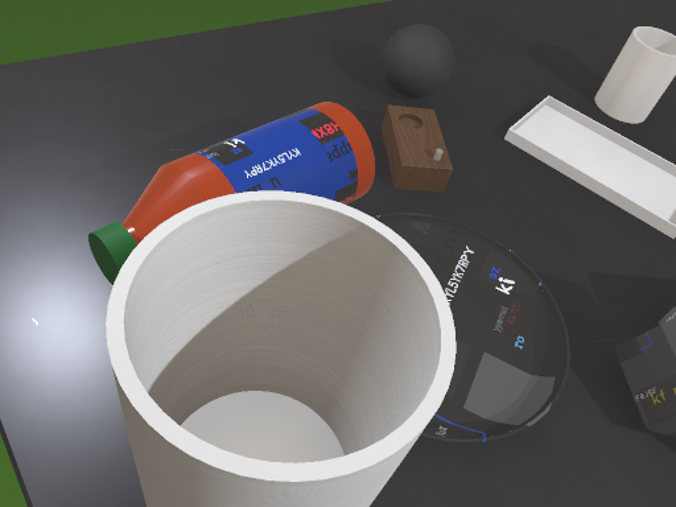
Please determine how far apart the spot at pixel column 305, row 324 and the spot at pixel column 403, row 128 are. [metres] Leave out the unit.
0.22
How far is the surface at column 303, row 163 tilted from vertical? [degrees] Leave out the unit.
56
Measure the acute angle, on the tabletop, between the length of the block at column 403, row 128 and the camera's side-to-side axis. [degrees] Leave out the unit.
85
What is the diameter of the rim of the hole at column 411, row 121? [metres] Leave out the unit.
0.02
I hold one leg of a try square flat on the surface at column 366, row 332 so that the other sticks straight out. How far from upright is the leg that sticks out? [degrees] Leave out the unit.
89
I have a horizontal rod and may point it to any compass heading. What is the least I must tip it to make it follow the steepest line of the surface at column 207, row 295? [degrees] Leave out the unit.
88
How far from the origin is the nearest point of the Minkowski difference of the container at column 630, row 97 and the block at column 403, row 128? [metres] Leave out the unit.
0.18
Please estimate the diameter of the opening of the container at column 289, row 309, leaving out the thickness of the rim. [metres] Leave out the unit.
0.09
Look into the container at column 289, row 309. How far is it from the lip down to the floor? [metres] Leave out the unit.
0.12
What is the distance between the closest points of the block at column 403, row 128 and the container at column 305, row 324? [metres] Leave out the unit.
0.18
